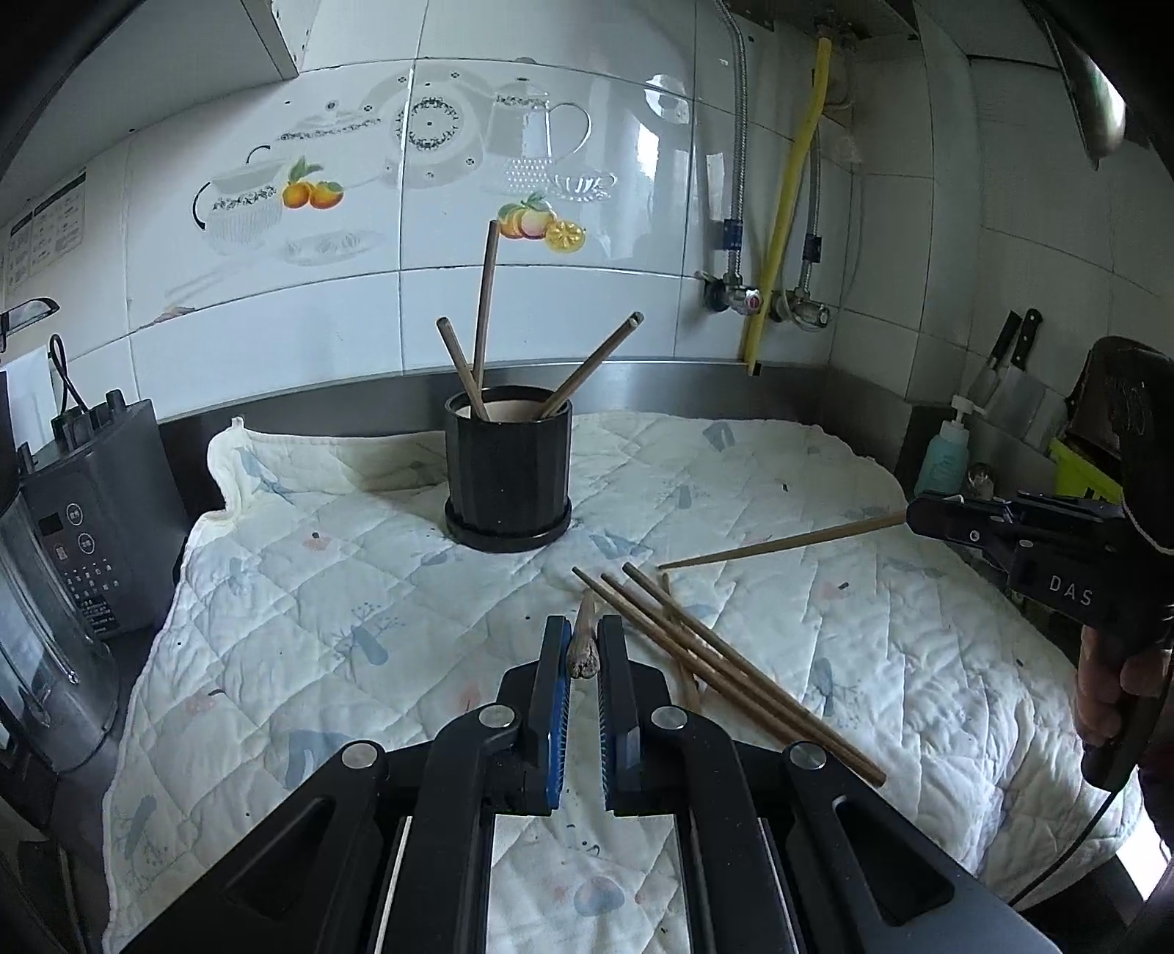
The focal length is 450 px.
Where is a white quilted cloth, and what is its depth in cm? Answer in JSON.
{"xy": [328, 614], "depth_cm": 27.7}
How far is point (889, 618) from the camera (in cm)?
30.2
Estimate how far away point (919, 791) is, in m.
0.171
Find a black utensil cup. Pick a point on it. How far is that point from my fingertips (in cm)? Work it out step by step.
Where the fingertips would meet: at (587, 627), depth ≈ 13.1 cm
Black utensil cup: at (511, 461), depth ≈ 33.3 cm
Ahead = object depth - fingertip depth = 33.3 - 13.1 = 20.2 cm
Right of the fingertips ≈ -5.7 cm
Down from the fingertips ≈ -7.1 cm
Total distance = √(ahead² + right² + down²) = √(20.2² + (-5.7)² + (-7.1)²) = 22.2 cm
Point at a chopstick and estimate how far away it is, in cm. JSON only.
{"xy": [633, 319], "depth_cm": 25.4}
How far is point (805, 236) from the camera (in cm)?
49.6
